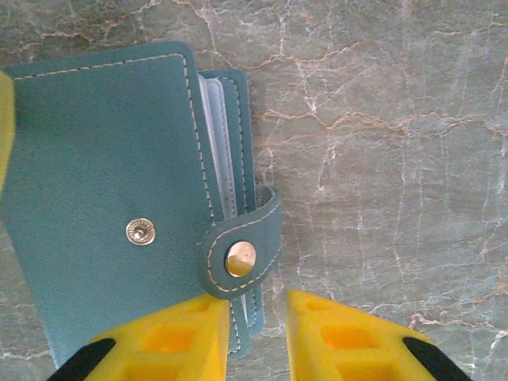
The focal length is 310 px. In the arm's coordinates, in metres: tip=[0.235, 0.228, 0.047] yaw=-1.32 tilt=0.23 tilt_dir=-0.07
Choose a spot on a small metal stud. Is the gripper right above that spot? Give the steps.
Small metal stud: pixel (240, 258)
Where the gripper would land: (251, 255)
Offset right in the image ≈ -0.005 m
Offset up in the image ≈ 0.017 m
Image right, in the arm's axes = (cos(yaw), sin(yaw)) = (cos(-1.32), sin(-1.32)) = (0.248, -0.969)
Image up, in the arm's axes = (-sin(yaw), cos(yaw)) = (0.969, 0.248)
Move = offset right × image right + offset up × image up = -0.005 × (0.248, -0.969) + 0.017 × (0.969, 0.248) = (0.015, 0.009) m
Target = tip + move = (0.235, 0.228) + (0.015, 0.009) = (0.250, 0.237) m
Length of the move = √(0.015² + 0.009²) = 0.017 m
Lined up (within 0.02 m)? 0.017 < 0.02, so yes
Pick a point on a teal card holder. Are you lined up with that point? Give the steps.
Teal card holder: pixel (115, 147)
Where the gripper would land: (251, 255)
Offset right in the image ≈ -0.041 m
Offset up in the image ≈ 0.047 m
Image right, in the arm's axes = (cos(yaw), sin(yaw)) = (cos(-1.32), sin(-1.32)) = (0.248, -0.969)
Image up, in the arm's axes = (-sin(yaw), cos(yaw)) = (0.969, 0.248)
Move = offset right × image right + offset up × image up = -0.041 × (0.248, -0.969) + 0.047 × (0.969, 0.248) = (0.035, 0.051) m
Target = tip + move = (0.235, 0.228) + (0.035, 0.051) = (0.270, 0.279) m
Length of the move = √(0.035² + 0.051²) = 0.062 m
Lined up (within 0.02 m)? 0.062 ≥ 0.02, so no
